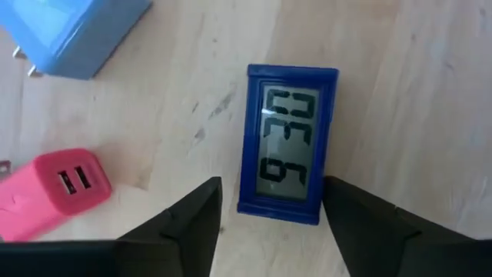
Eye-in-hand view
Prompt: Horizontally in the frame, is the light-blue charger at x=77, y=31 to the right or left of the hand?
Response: Left

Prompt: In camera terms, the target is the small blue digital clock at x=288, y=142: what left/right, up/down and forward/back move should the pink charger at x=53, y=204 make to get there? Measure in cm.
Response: 10.2 centimeters to the right, 2.7 centimeters up and 1.3 centimeters back

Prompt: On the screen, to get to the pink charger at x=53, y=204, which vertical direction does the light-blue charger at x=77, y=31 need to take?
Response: Down

